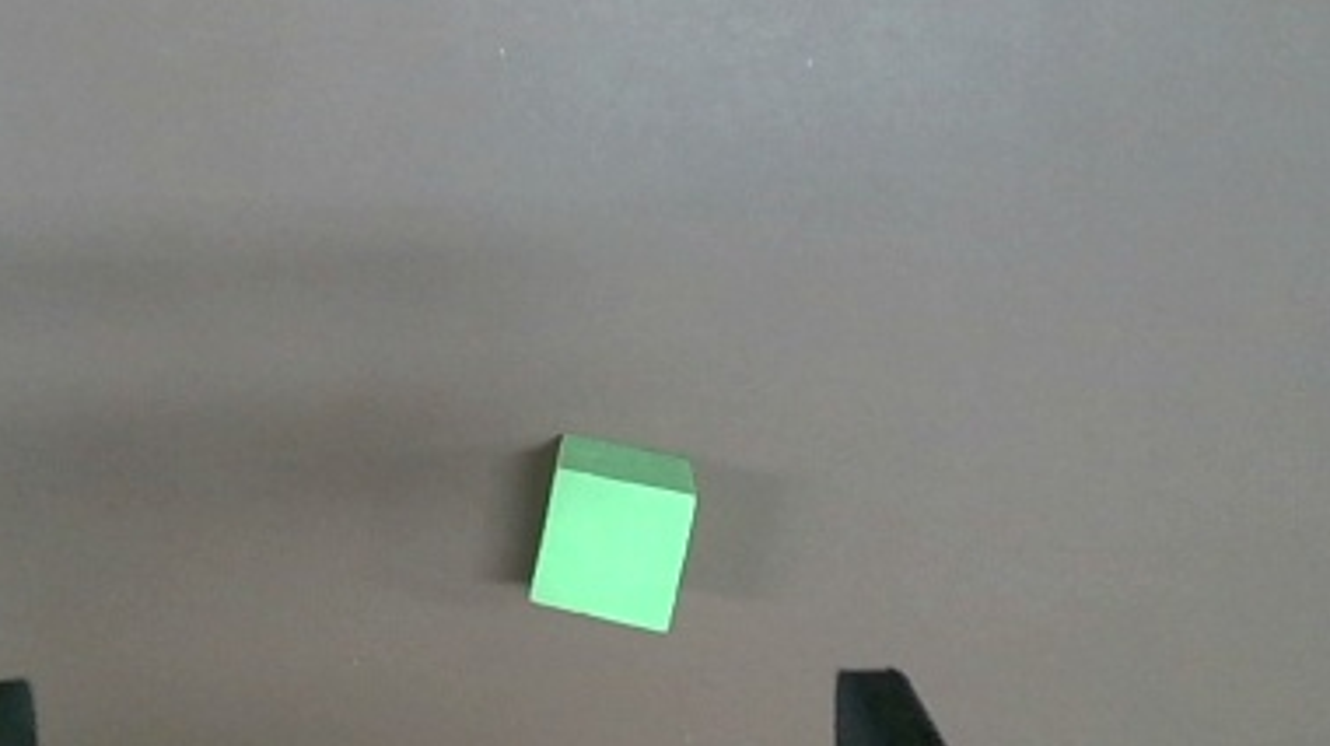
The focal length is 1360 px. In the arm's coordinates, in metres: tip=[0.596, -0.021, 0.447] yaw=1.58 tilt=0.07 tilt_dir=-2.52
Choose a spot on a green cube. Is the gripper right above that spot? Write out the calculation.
Green cube: at (610, 534)
Where the gripper would land: (536, 270)
Error right in the image: about 0.031 m
Error up in the image: about -0.105 m
Image right, in the arm's axes = (cos(yaw), sin(yaw)) = (cos(1.58), sin(1.58)) = (-0.009, 1.000)
Image up, in the arm's axes = (-sin(yaw), cos(yaw)) = (-1.000, -0.009)
Move = error right * image right + error up * image up = 0.031 * (-0.009, 1.000) + (-0.105) * (-1.000, -0.009) = (0.105, 0.032) m
Goal = tip + move = (0.596, -0.021) + (0.105, 0.032) = (0.701, 0.011) m
Length of the move = sqrt(0.105^2 + 0.032^2) = 0.110 m
Lined up (within 0.02 m)? 0.110 >= 0.02, so no
